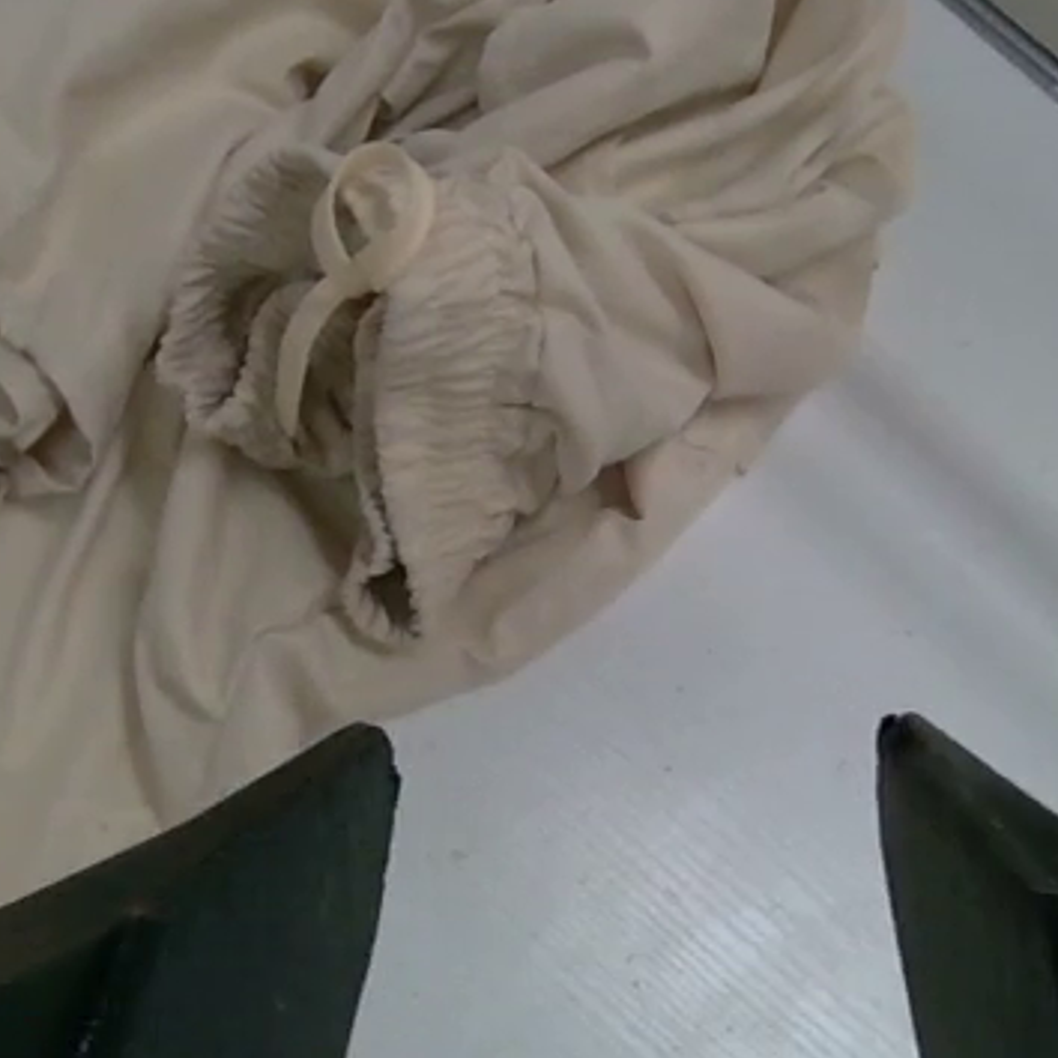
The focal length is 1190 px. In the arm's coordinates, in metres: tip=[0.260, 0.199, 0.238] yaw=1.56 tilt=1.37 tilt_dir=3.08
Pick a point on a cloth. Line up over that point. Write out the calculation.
Cloth: pixel (321, 303)
Spot straight below the gripper: (458, 1008)
Offset right in the picture ≈ -0.058 m
Offset up in the picture ≈ 0.153 m
Picture right, in the arm's axes = (cos(yaw), sin(yaw)) = (cos(1.56), sin(1.56)) = (0.011, 1.000)
Picture up, in the arm's axes = (-sin(yaw), cos(yaw)) = (-1.000, 0.011)
Move = offset right × picture right + offset up × picture up = -0.058 × (0.011, 1.000) + 0.153 × (-1.000, 0.011) = (-0.154, -0.056) m
Goal = tip + move = (0.260, 0.199) + (-0.154, -0.056) = (0.106, 0.143) m
Distance to move = √((-0.154)² + (-0.056)²) = 0.164 m
Lined up to begin with (within 0.02 m)? 0.164 ≥ 0.02, so no
